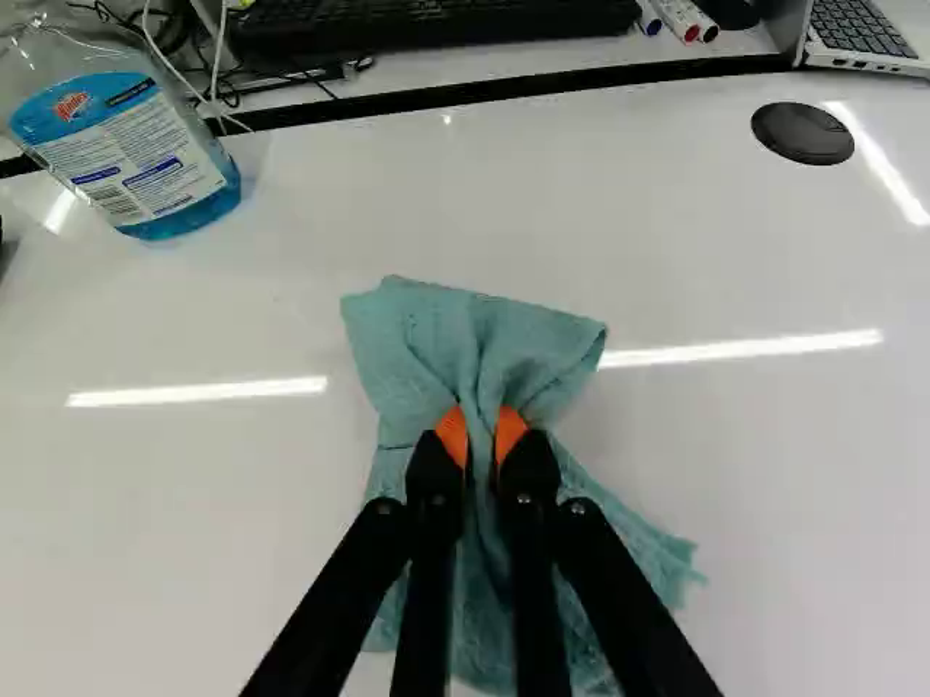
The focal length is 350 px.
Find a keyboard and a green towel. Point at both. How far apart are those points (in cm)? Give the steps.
Keyboard: pixel (279, 28), depth ≈ 36.1 cm
Green towel: pixel (433, 347), depth ≈ 16.7 cm
Offset in the image plane ≈ 40.0 cm
Depth offset = 36.1 − 16.7 = 19.4 cm
Straight-line distance = √(offset in the image plane² + depth offset²) = √(40.0² + 19.4²) = 44.5 cm
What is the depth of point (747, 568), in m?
0.17
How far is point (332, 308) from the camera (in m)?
0.26
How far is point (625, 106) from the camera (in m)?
0.34
